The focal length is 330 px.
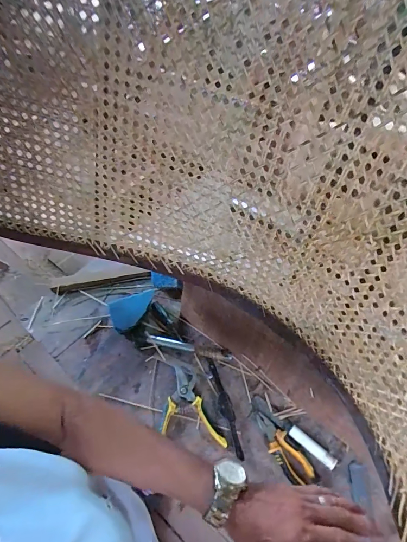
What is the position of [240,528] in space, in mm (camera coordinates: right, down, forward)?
(43, 296, 374)

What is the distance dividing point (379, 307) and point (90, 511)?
1.405ft

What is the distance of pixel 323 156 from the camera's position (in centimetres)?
44.4

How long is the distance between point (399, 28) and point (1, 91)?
57.3 cm

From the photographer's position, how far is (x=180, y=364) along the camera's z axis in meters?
0.752

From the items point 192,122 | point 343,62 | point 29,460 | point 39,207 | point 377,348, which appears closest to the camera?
point 29,460

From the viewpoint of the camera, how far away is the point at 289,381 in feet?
2.183

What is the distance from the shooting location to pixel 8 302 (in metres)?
1.800

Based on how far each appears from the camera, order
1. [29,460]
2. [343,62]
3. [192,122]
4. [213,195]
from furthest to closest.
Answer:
[213,195] → [192,122] → [343,62] → [29,460]

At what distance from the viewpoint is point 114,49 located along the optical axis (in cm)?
48.3

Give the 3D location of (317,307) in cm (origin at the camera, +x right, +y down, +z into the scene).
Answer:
(18.6, 5.9, 53.2)

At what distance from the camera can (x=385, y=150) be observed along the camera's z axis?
399 millimetres

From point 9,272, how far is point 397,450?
1950 mm

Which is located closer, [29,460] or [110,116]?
[29,460]

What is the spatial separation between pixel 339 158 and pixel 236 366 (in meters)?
0.491

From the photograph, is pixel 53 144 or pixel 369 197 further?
pixel 53 144

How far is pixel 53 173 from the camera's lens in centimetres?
59.3

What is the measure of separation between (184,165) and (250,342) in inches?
15.28

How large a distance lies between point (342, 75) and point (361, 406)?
1.519ft

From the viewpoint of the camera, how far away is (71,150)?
570 millimetres

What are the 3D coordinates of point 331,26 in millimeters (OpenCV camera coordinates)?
(155, -297, 396)

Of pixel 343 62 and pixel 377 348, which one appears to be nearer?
pixel 343 62

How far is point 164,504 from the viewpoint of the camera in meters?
1.137
